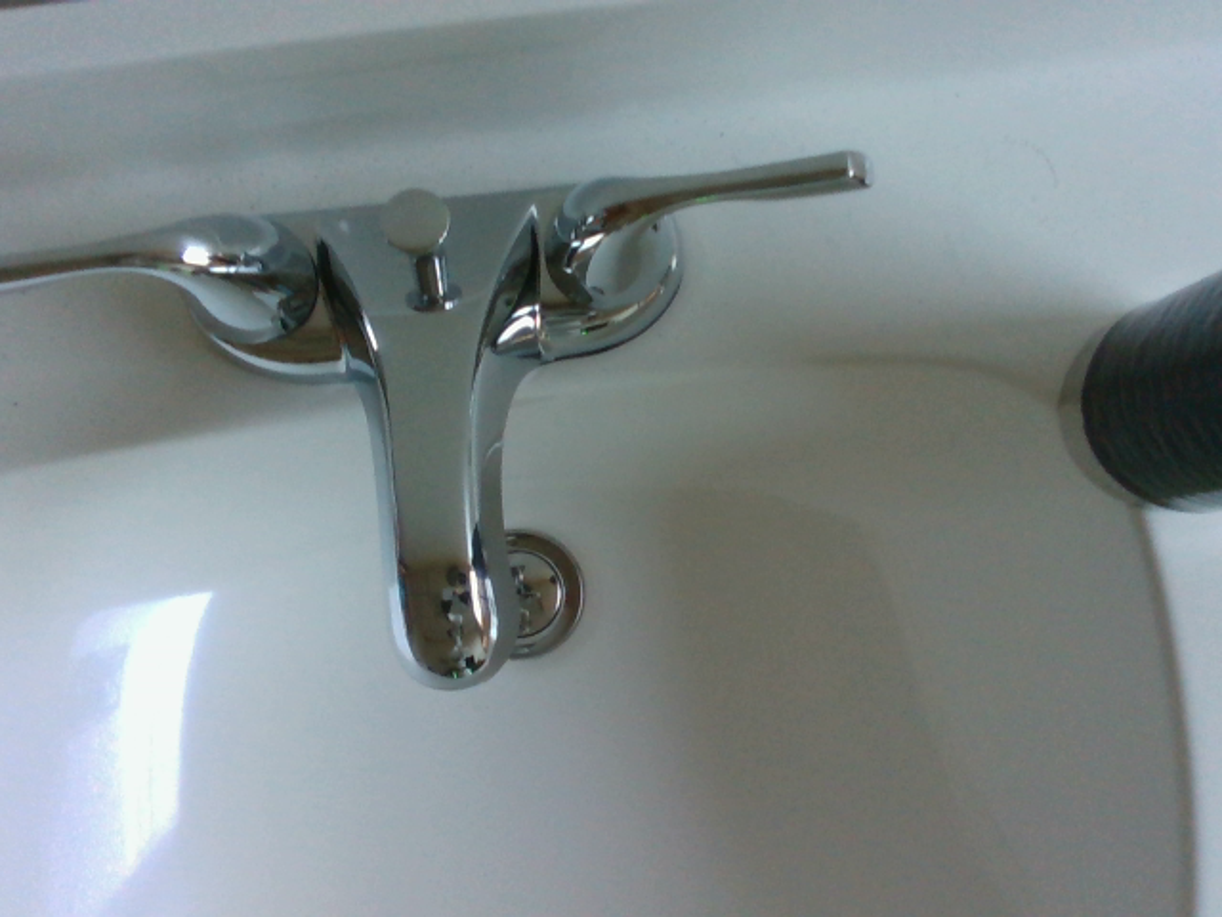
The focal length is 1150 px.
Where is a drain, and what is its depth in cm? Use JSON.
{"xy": [548, 597], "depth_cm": 34.3}
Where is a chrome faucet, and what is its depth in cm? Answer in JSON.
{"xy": [447, 297], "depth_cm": 31.0}
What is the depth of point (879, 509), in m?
0.35
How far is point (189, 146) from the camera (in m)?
0.34
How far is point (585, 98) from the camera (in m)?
0.35
